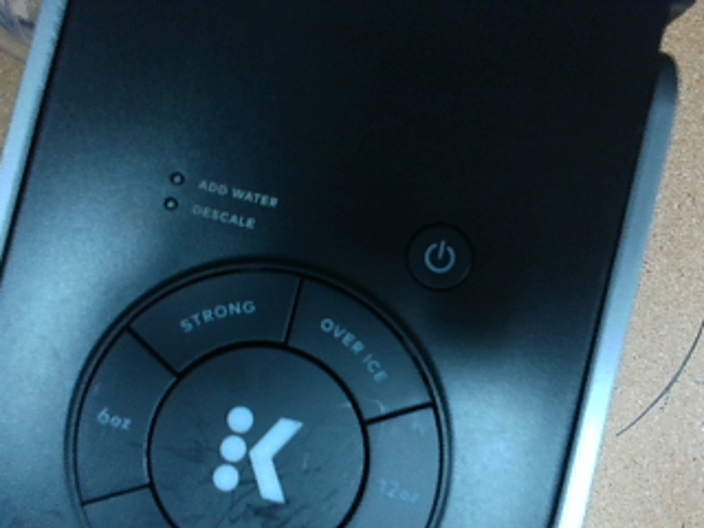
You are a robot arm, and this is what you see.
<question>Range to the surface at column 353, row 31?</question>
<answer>Close to 4.9in.</answer>
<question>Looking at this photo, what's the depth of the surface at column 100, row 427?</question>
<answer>It's about 4.8in away.</answer>
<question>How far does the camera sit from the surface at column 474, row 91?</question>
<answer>It's 4.9in away.</answer>
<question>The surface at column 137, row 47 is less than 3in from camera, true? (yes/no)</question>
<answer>No</answer>
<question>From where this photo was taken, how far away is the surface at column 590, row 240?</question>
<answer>4.9in from the camera.</answer>
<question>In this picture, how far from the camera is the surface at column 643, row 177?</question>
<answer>Its depth is about 4.9in.</answer>
